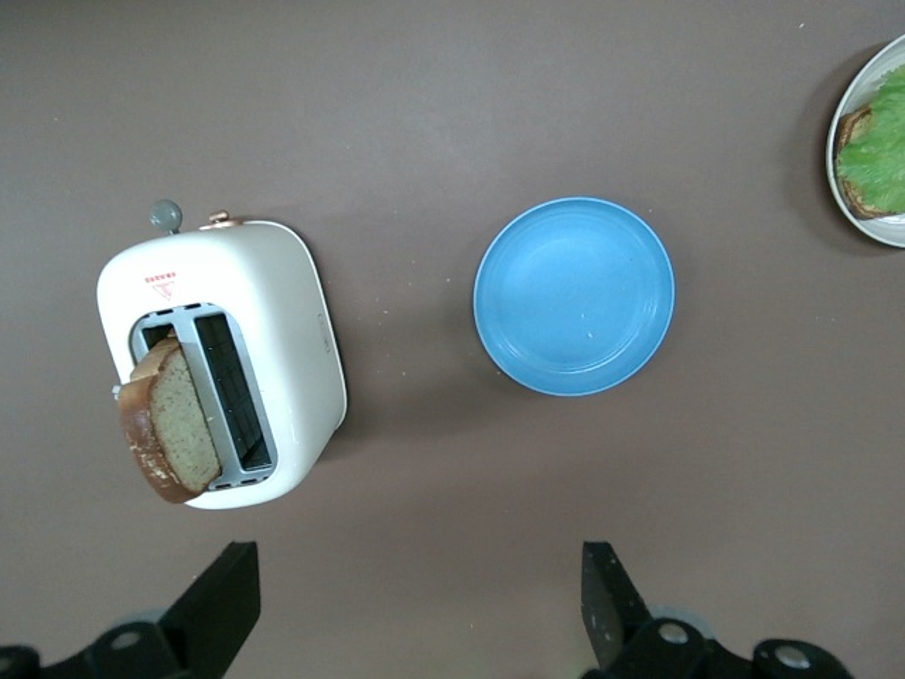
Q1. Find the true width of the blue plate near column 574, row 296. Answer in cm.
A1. Around 20 cm, I'd say.

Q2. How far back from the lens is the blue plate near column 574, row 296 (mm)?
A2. Approximately 554 mm.

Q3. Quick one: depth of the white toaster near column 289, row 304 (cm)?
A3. Close to 45 cm.

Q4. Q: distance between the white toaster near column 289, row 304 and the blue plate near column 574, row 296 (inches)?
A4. 11 in

